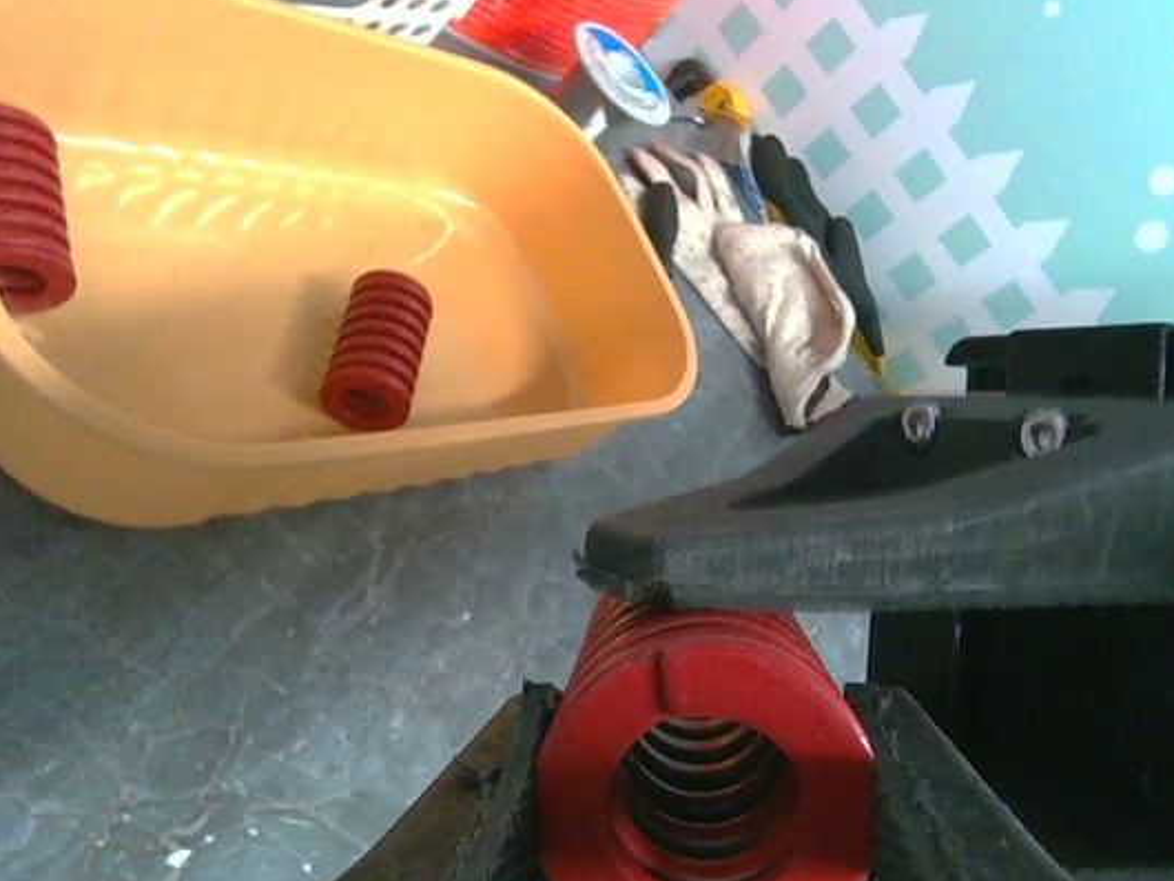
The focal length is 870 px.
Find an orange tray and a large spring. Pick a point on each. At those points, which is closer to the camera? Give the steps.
Orange tray: at (264, 151), depth: about 32.8 cm
Large spring: at (32, 229), depth: about 23.0 cm
Compare the depths: 23.0 < 32.8
Closer: large spring
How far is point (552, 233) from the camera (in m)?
0.40
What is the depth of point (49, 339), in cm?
24.2
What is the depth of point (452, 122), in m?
0.36
